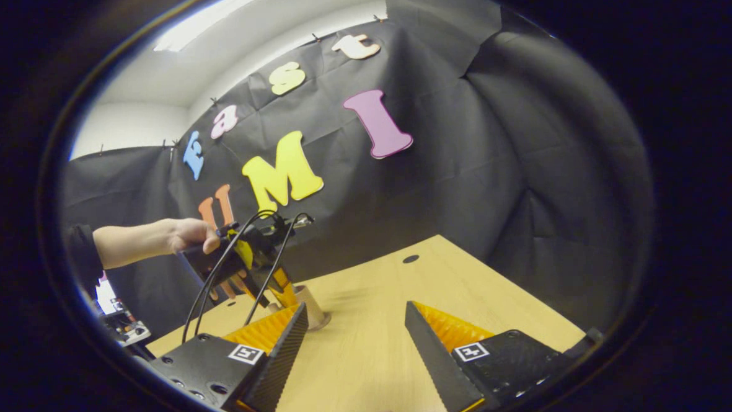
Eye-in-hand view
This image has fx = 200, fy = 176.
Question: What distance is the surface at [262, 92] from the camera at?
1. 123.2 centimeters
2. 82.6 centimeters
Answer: 2

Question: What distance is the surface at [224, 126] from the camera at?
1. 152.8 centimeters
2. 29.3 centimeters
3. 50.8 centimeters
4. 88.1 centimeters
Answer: 4

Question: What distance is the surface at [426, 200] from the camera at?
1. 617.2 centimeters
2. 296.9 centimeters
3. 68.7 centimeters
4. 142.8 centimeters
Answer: 3

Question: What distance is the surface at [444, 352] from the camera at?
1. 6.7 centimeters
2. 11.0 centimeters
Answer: 1

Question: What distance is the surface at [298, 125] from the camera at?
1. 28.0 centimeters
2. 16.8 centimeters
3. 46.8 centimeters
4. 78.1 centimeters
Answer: 4

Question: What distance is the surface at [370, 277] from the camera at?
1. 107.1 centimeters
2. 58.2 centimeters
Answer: 2

